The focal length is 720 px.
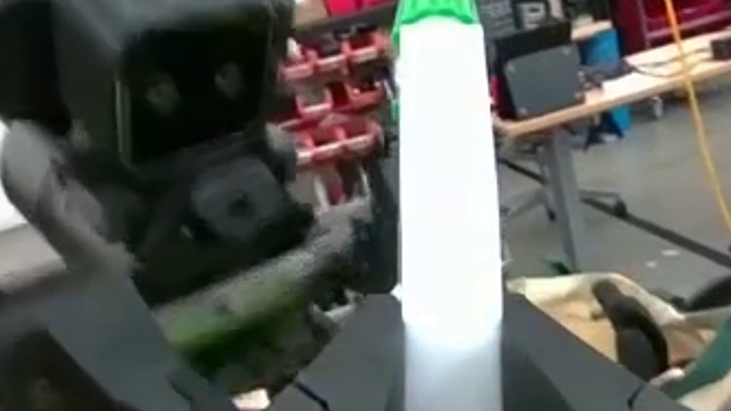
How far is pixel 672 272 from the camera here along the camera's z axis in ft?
9.073

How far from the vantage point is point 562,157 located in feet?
8.840

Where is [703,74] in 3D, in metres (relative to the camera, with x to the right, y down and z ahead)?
(1.099, -0.428, 2.307)

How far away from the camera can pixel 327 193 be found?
2.373 metres

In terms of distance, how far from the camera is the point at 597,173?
426.6 centimetres

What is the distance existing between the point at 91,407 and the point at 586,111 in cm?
228.7

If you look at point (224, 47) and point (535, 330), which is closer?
point (535, 330)

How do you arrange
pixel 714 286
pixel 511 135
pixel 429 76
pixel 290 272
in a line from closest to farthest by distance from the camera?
pixel 429 76 < pixel 290 272 < pixel 714 286 < pixel 511 135

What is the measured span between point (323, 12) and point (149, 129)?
7.050ft

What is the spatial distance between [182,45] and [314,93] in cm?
221.5

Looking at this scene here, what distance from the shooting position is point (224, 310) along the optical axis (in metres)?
0.187

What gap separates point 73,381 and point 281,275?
0.226 feet

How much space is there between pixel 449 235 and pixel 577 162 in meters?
4.769

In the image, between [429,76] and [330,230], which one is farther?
[330,230]

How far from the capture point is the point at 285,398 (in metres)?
0.072

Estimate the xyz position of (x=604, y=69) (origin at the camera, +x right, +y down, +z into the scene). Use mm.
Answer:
(898, -511, 2679)

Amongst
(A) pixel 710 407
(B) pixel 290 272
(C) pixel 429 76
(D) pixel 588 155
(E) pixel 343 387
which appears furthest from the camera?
(D) pixel 588 155

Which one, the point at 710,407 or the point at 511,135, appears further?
the point at 511,135

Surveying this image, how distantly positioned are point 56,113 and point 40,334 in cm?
9.6

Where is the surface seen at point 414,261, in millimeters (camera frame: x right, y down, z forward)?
(6, 7, 95)

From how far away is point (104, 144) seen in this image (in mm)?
189

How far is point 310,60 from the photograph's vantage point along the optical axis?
2.317 meters

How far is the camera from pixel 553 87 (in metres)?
2.294
